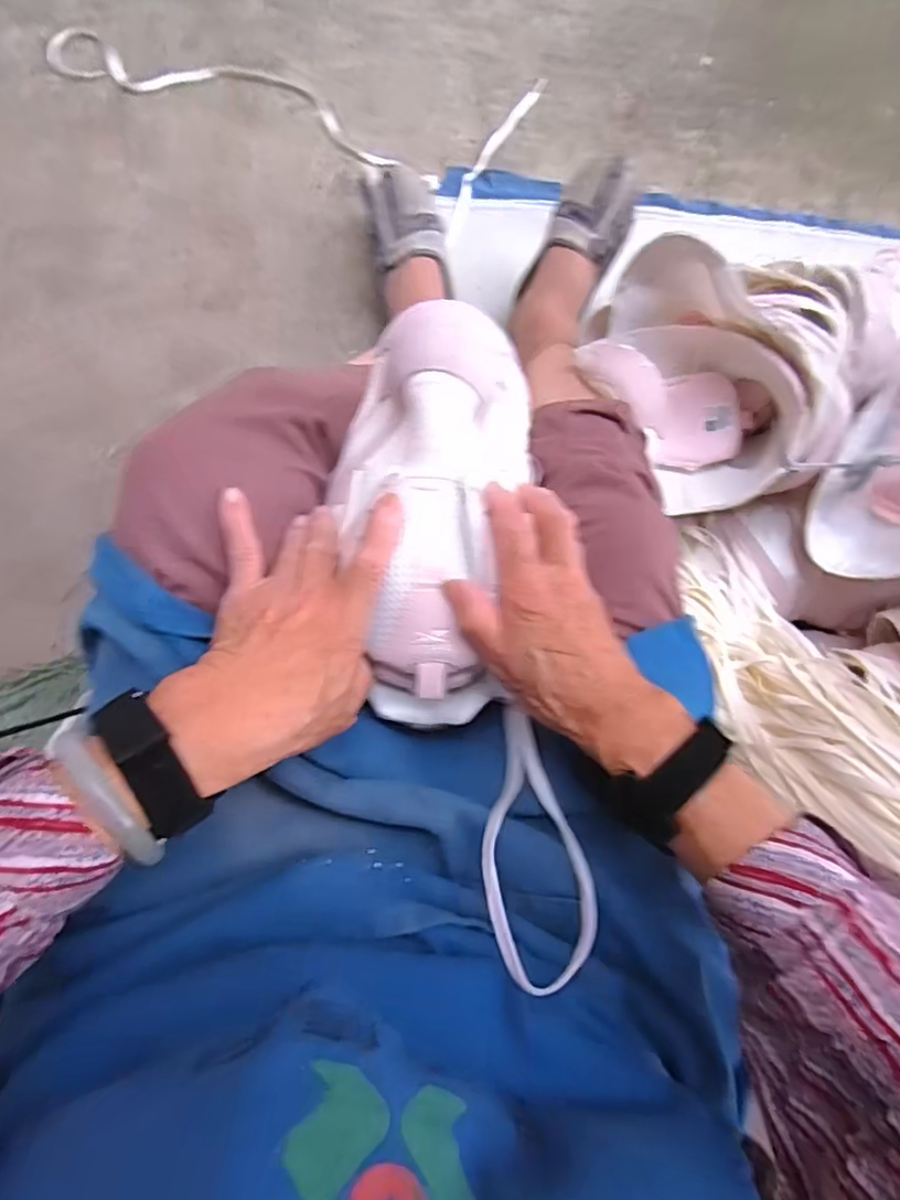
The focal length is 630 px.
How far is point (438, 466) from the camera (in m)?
0.35
